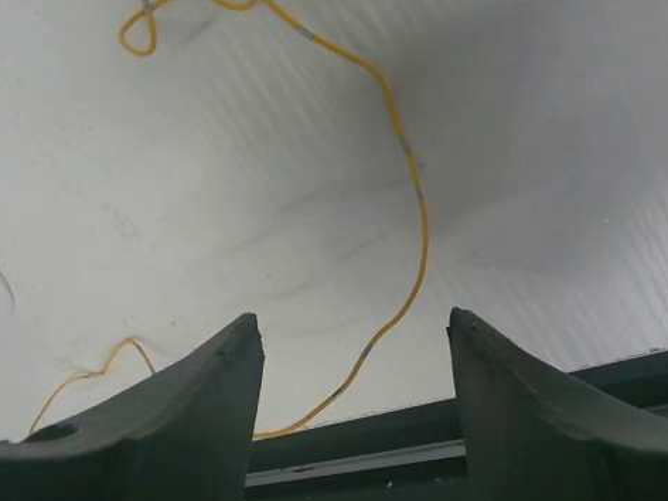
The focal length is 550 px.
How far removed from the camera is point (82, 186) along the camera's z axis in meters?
0.211

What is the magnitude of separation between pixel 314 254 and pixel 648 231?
10.0 cm

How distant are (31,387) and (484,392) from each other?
29.0 cm

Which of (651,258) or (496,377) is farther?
(651,258)

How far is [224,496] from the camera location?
0.105m

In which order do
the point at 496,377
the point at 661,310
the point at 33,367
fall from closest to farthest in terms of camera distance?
1. the point at 496,377
2. the point at 661,310
3. the point at 33,367

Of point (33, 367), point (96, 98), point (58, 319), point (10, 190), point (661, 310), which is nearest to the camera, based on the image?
point (661, 310)

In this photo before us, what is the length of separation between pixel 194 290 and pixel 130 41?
0.093m

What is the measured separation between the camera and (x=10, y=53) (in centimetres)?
18.9

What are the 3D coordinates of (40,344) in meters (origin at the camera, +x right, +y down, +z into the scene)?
(-0.148, 0.048, 0.284)

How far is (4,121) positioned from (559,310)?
8.05 inches

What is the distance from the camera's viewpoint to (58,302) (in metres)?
0.258

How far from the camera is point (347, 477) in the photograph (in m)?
0.249

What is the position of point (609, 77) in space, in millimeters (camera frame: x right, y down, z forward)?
(64, -40, 125)

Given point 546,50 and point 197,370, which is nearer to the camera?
point 197,370

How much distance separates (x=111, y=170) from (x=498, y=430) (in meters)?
0.162

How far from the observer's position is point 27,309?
10.68 inches

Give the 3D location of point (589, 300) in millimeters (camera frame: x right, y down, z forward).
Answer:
(74, 15, 157)

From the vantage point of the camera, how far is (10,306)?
0.904ft

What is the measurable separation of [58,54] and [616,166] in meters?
0.171

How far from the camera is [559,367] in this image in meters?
0.173

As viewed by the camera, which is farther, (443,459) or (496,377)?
(443,459)

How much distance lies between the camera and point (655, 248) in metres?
0.141
